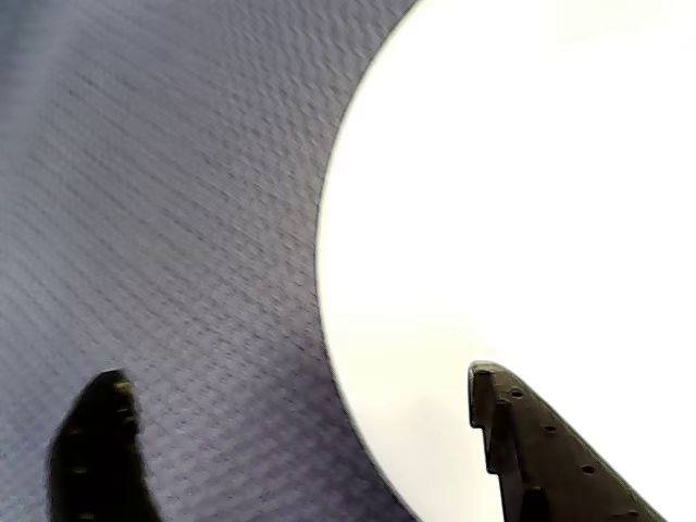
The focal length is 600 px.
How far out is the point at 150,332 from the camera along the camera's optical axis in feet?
0.861

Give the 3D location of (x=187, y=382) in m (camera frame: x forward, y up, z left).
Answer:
(0.252, -0.057, 0.092)

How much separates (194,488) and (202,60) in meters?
0.214

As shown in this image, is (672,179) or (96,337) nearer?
(672,179)

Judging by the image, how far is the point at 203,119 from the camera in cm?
27.5

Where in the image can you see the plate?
[523,218]

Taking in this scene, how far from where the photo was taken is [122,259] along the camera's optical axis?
276 millimetres

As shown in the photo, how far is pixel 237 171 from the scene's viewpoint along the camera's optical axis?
264mm

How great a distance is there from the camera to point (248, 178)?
26.2 centimetres

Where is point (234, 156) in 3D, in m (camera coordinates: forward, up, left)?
(0.266, 0.047, 0.073)

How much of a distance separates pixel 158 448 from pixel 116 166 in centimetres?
14.9

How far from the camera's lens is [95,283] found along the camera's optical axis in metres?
0.279

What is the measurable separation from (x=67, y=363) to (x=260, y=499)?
137mm

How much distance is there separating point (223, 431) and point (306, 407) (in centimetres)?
4.3

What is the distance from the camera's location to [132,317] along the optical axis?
26.7 cm

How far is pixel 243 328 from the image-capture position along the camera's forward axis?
249 millimetres
